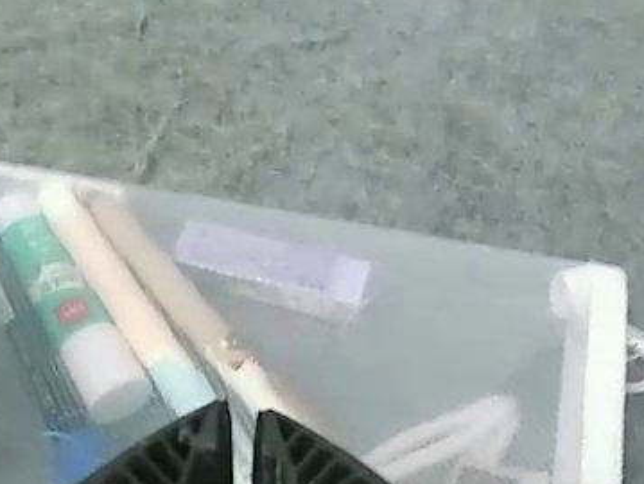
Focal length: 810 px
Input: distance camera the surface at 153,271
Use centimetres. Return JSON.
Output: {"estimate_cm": 31.8}
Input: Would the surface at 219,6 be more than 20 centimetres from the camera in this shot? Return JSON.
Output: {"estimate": true}
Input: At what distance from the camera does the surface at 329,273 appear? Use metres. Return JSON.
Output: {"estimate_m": 0.327}
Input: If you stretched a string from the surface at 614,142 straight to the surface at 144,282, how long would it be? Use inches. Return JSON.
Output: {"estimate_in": 8.7}
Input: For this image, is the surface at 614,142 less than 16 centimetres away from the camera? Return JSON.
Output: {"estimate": false}
